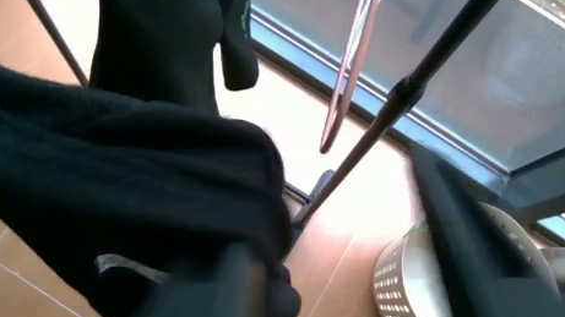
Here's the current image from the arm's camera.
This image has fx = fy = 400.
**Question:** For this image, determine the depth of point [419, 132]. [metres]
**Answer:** roughly 1.35 metres

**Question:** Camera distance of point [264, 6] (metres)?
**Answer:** roughly 1.34 metres

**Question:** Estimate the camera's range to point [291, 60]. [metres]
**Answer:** roughly 1.38 metres

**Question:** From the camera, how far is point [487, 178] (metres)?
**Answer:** roughly 1.31 metres

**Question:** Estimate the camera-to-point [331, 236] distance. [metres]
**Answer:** roughly 1.21 metres

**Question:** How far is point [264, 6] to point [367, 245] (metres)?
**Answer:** roughly 0.85 metres

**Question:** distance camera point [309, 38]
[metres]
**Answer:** roughly 1.35 metres

